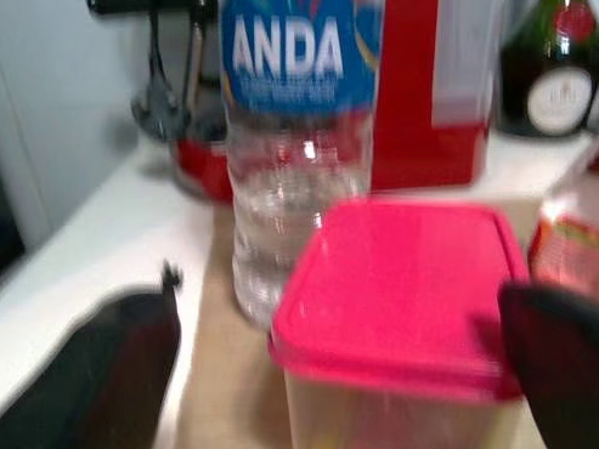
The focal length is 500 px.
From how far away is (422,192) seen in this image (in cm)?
37.6

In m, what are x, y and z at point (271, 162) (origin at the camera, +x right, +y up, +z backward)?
(-0.010, 0.023, -0.187)

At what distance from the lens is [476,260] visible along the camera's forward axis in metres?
0.140

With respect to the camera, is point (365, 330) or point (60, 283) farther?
point (60, 283)

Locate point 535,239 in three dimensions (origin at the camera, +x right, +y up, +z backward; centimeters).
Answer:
(10.1, -0.7, -20.9)

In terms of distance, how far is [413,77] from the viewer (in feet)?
1.114

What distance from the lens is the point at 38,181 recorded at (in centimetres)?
58.3

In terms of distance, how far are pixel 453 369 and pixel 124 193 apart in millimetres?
359

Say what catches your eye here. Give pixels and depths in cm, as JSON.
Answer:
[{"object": "pink lid", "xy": [395, 354], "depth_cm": 10.5}]

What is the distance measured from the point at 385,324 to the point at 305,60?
0.312 feet

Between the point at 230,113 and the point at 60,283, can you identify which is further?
the point at 60,283

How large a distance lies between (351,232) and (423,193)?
0.759 feet

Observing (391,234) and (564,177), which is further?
(564,177)

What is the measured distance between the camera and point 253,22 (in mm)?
163

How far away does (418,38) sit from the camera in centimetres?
32.9

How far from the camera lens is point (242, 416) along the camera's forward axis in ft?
0.590

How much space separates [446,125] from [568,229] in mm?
177

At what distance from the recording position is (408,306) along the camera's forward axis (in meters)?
0.121
